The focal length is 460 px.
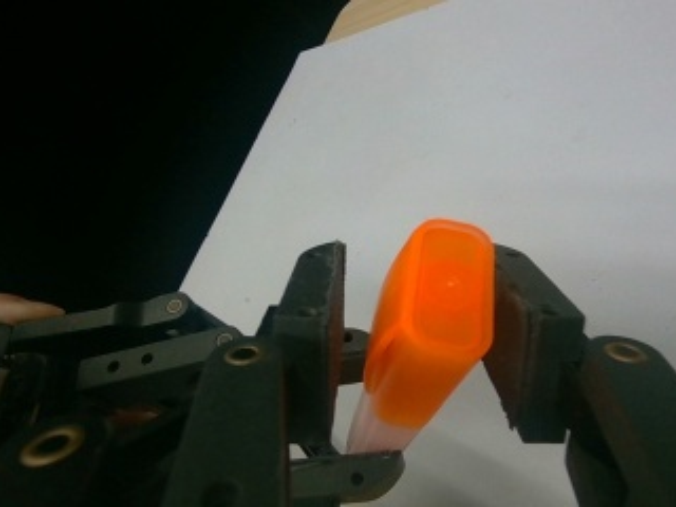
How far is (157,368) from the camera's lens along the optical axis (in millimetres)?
139

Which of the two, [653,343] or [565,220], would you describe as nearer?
[653,343]

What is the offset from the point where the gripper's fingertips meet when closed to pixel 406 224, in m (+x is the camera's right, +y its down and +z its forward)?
(0.028, -0.025, 0.182)

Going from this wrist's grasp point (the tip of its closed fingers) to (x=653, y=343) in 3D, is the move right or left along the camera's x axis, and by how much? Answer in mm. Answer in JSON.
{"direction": "right", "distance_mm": 104}

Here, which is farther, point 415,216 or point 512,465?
point 415,216

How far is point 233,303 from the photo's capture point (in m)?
0.415

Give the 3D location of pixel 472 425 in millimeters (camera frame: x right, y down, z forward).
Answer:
(62, 79, 207)

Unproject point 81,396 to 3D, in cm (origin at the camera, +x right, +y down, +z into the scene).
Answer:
(-7.6, 4.2, 14.0)

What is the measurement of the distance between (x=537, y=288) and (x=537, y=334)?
1.1 cm

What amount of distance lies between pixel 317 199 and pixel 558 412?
1.048 feet

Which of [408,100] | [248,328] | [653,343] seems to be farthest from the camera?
[248,328]

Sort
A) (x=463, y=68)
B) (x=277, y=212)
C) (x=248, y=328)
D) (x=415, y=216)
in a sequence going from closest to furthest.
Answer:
(x=415, y=216)
(x=463, y=68)
(x=248, y=328)
(x=277, y=212)

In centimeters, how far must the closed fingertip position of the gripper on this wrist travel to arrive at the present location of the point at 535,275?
3.3

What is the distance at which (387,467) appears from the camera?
0.370 feet

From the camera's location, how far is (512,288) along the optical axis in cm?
8.3

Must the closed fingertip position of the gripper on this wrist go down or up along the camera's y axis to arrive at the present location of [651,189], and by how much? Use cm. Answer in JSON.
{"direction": "up", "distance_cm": 3.4}

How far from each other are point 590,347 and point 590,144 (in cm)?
18.2

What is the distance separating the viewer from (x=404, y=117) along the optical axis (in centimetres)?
34.3

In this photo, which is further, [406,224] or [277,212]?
[277,212]

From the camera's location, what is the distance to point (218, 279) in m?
0.455

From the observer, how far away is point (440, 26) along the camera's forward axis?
359 mm

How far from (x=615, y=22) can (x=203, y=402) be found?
0.930 ft

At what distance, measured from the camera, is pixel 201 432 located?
57mm

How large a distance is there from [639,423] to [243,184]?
0.479 metres

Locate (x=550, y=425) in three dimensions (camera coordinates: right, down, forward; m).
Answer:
(0.037, 0.030, 0.078)

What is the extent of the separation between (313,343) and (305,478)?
56 millimetres

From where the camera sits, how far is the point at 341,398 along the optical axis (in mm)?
273
